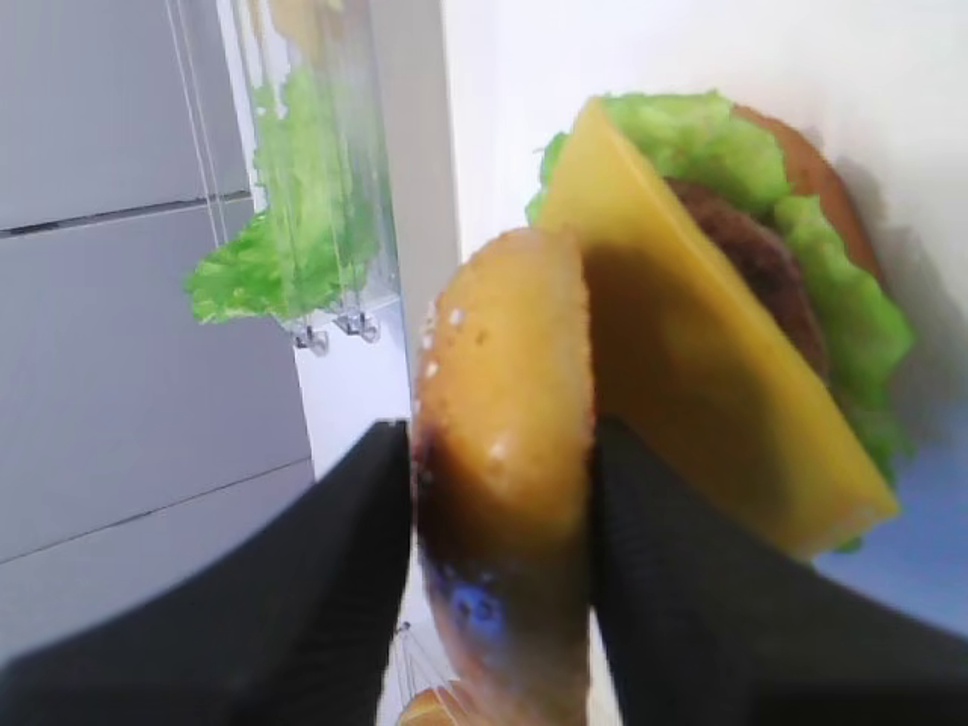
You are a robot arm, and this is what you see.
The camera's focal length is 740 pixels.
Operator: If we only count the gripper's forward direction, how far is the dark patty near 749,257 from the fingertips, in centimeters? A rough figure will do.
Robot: ~3cm
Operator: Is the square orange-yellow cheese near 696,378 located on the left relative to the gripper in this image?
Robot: no
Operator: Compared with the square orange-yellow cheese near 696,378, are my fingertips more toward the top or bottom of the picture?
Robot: bottom
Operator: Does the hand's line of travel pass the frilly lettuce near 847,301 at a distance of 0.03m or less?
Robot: no
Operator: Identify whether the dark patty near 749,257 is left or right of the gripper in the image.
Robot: right
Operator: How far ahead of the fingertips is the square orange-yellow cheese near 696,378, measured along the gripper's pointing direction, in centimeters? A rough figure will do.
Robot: ~2cm
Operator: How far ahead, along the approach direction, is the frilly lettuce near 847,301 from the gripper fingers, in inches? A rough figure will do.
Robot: ~1in
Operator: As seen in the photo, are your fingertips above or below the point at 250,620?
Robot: above
